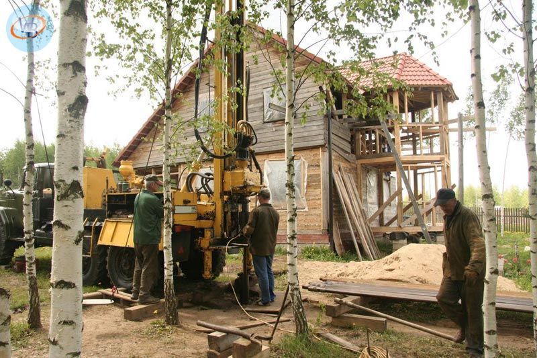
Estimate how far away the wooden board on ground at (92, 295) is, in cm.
655.9
